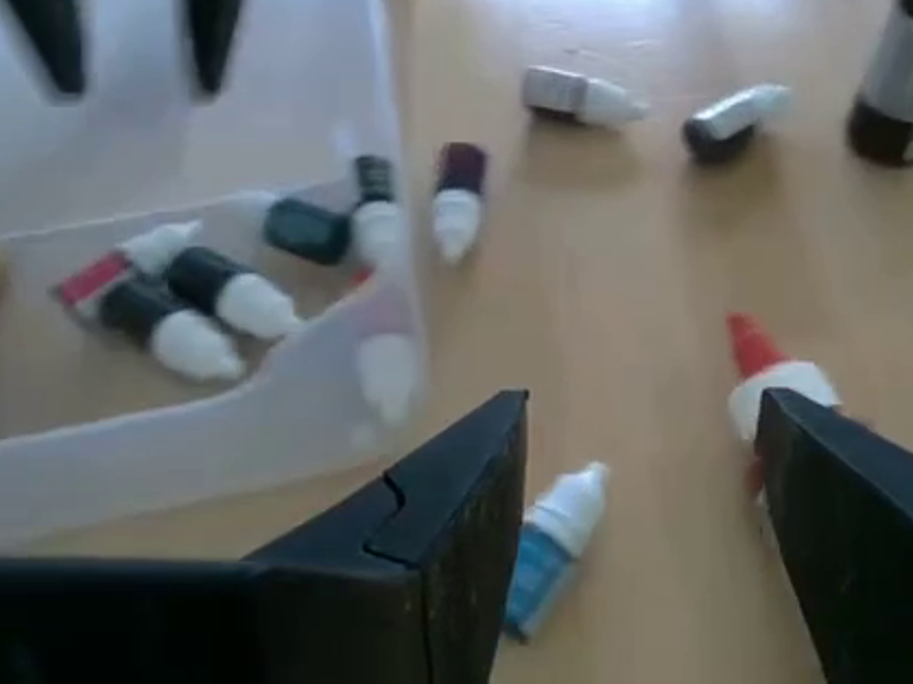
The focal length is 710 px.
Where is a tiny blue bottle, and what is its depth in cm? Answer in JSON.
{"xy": [560, 521], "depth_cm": 17.6}
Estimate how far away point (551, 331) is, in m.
0.230
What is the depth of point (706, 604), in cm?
18.0
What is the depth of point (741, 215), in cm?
25.9
